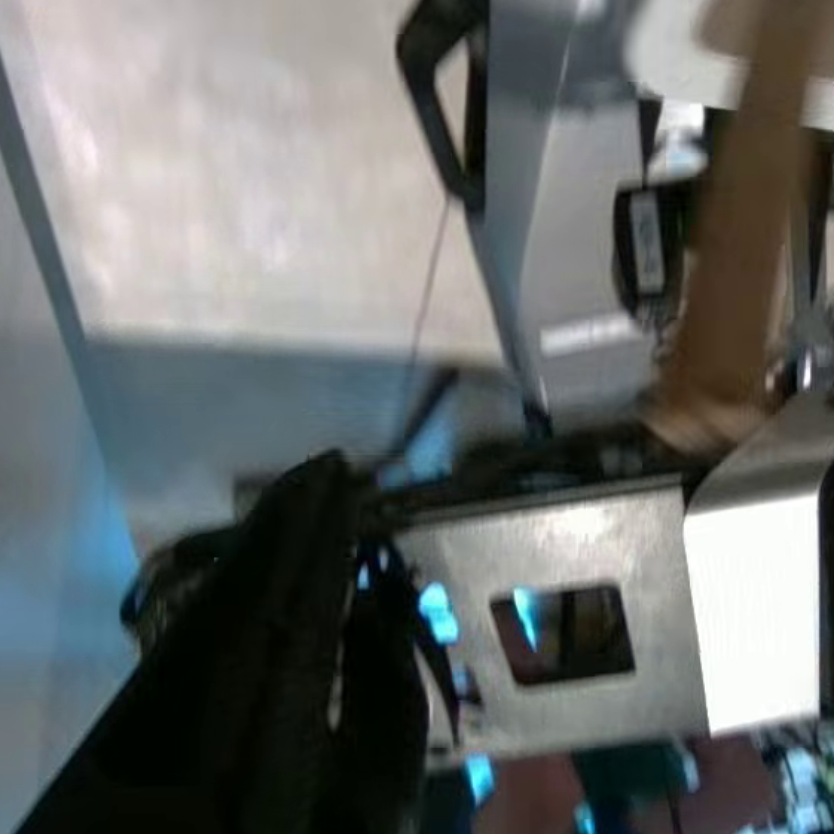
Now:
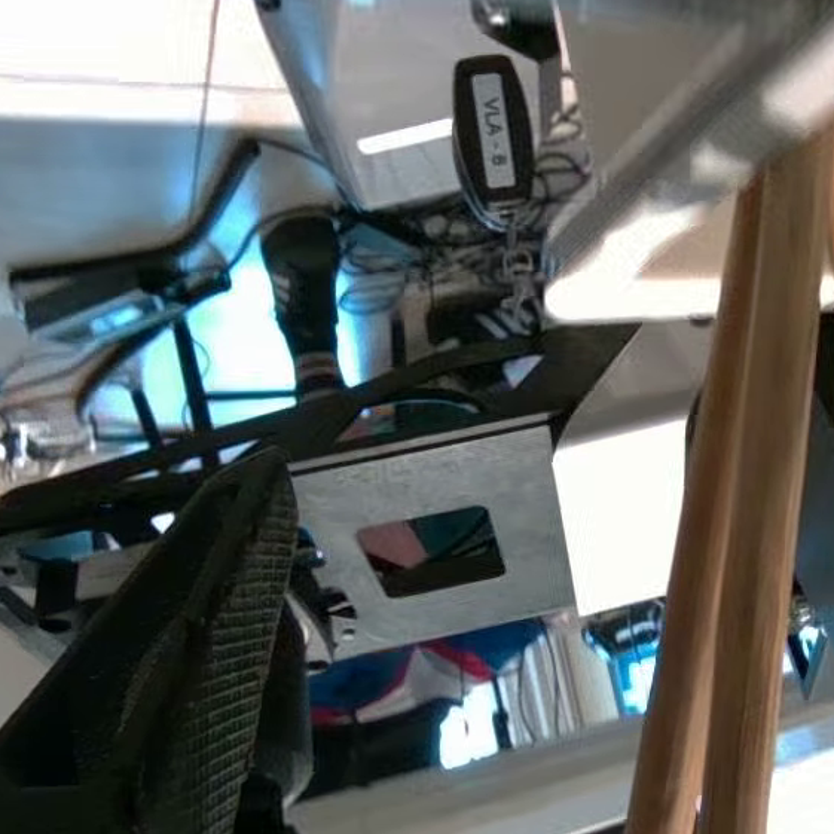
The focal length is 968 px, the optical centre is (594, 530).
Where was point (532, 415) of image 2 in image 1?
[665, 476]
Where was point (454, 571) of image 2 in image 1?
[586, 667]
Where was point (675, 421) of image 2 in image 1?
[807, 495]
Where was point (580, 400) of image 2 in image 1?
[714, 465]
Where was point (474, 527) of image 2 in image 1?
[607, 609]
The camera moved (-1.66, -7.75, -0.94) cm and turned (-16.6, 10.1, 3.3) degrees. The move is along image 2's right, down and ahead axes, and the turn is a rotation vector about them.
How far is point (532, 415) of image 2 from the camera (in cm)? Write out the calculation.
Same point in image 1: (665, 476)
Lens distortion: small
With the camera's turn undone = (665, 476) rotated by (16.6, -10.1, -3.3) degrees = (480, 181)
Disparity in y = 181 − 415 = -234 px
Pixels from centre = 181 − 530 = -349 px
Depth = (focal length × move down − pixels from centre × move ahead) / disparity = (968 × (-7.75) − (-349) × (-0.94)) / (-234) = (-7502 − 328.06) / (-234) = -7830.06 / (-234) = 33.5 cm
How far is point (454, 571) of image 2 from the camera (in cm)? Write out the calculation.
Same point in image 1: (586, 667)
Lens distortion: small
With the camera's turn undone = (586, 667) rotated by (16.6, -10.1, -3.3) degrees = (412, 389)
Disparity in y = 389 − 571 = -182 px
Pixels from centre = 389 − 530 = -141 px
Depth = (focal length × move down − pixels from centre × move ahead) / disparity = (968 × (-7.75) − (-141) × (-0.94)) / (-182) = (-7502 − 132.54) / (-182) = -7634.54 / (-182) = 41.9 cm
